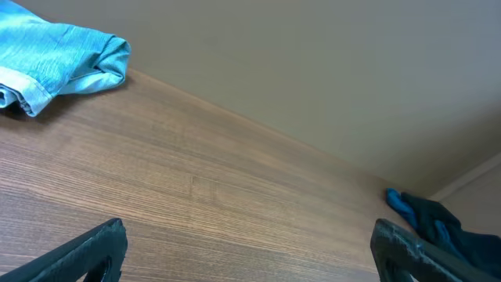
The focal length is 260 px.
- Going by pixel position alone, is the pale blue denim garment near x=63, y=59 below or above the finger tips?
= Above.
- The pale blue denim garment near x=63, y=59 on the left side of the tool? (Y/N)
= Y.
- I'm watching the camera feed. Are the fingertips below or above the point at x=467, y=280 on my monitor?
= Above.
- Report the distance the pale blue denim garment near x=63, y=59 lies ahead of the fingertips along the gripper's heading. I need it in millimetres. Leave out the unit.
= 292
